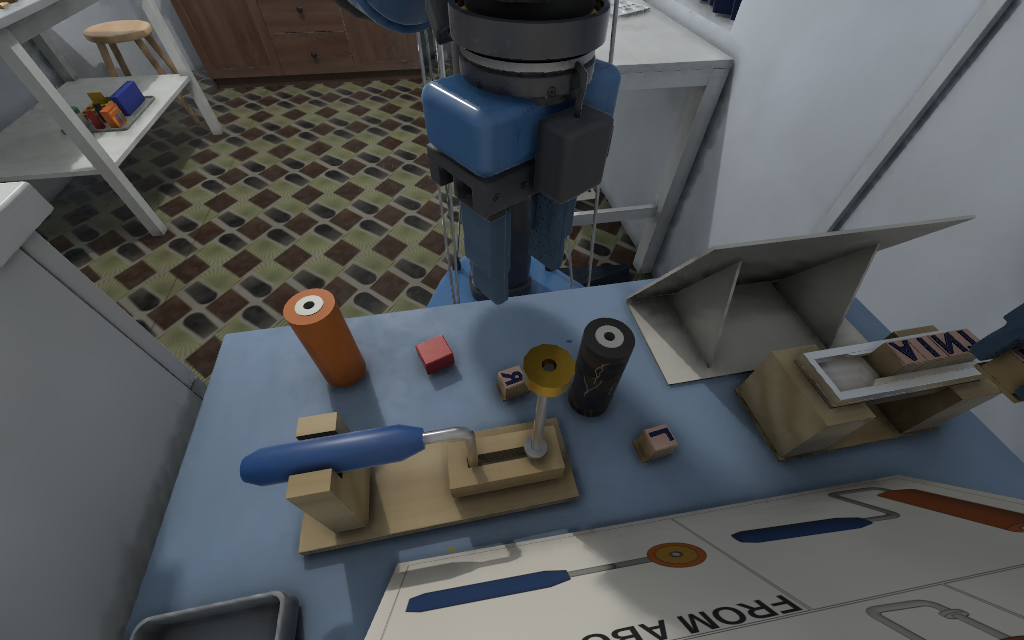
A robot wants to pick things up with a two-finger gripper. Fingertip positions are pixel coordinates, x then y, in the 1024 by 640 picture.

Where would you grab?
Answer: [[286, 345], [355, 313]]

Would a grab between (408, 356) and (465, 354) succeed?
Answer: Yes

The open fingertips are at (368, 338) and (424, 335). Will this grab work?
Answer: No

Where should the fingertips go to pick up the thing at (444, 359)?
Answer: [[412, 368], [458, 348]]

